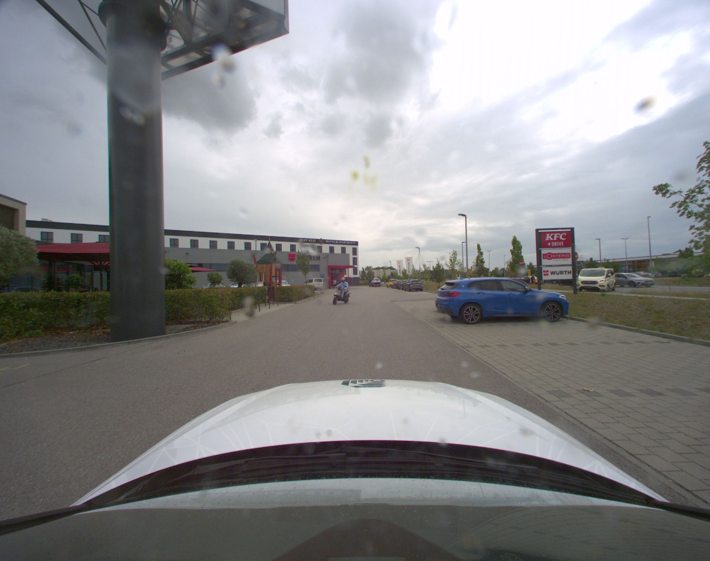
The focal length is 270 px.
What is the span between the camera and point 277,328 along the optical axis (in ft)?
27.0

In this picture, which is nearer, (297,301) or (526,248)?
(297,301)

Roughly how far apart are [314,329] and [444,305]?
14.8ft

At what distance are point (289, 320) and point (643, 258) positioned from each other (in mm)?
109981

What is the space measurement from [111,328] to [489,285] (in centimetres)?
1126

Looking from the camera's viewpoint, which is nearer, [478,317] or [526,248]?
[478,317]

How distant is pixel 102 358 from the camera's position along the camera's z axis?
529cm

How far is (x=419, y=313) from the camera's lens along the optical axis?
38.3ft

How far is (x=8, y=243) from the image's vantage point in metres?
7.41

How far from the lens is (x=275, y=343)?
627 centimetres

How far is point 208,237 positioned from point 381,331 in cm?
7140

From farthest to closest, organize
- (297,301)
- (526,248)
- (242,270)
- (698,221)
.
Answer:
1. (526,248)
2. (297,301)
3. (242,270)
4. (698,221)

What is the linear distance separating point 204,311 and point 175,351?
3.79 metres

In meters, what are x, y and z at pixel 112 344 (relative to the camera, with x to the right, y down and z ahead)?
(-5.73, 1.49, 6.16)

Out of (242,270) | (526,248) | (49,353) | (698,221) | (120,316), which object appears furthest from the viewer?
(526,248)

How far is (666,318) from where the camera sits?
11.5 meters

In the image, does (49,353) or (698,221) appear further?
(698,221)

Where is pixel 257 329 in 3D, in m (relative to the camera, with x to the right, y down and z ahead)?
(-3.10, 1.53, 8.05)

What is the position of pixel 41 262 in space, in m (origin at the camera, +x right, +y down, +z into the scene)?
(-9.78, -0.51, 8.17)

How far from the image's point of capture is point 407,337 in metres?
6.85

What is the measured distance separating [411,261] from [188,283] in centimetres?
5320

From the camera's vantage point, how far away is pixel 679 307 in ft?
38.9

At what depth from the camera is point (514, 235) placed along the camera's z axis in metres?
35.3
